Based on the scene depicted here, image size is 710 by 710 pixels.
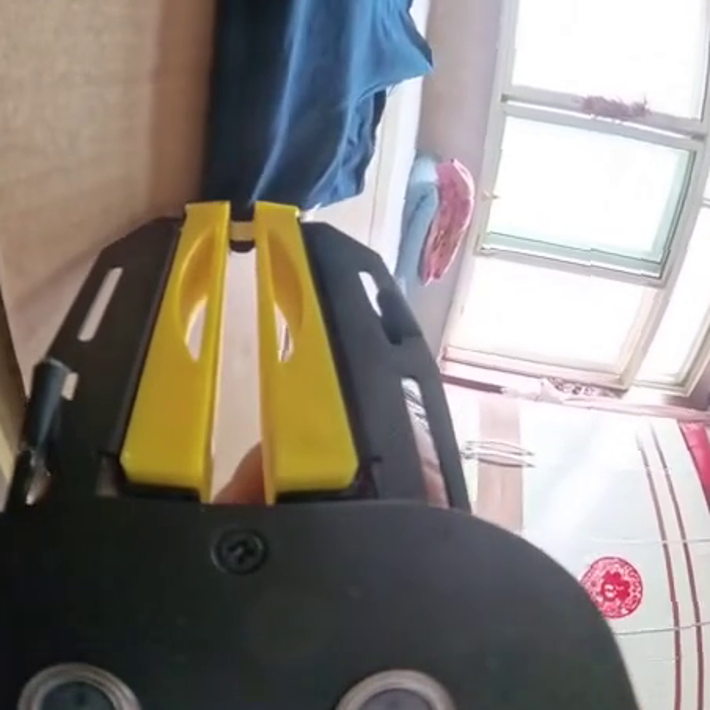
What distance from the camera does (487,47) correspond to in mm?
2628

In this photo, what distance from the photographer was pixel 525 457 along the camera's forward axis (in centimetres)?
312.3

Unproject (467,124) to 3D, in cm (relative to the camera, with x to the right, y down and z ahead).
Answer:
(91.1, -161.8, 296.5)

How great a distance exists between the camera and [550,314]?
12.793 ft

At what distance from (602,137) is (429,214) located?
1.794 meters

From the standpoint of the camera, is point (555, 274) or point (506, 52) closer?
point (506, 52)

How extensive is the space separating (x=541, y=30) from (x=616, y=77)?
0.727 m

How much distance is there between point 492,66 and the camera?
270.2 centimetres

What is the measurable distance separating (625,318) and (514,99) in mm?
2175

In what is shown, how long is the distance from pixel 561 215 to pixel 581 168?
16.61 inches

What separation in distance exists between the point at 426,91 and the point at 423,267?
4.202ft

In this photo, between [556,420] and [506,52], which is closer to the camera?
[506,52]

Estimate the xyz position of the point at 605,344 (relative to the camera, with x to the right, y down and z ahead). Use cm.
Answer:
(234.2, 5.0, 395.8)

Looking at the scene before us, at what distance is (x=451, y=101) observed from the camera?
287.3 cm

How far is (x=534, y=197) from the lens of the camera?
3426 mm

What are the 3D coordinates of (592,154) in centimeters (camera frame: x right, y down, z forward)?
(202.4, -142.8, 315.6)

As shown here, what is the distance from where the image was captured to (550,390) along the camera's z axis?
386.9cm

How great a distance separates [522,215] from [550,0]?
1.751 metres

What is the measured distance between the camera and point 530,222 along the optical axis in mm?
3549

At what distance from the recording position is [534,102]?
118.96 inches
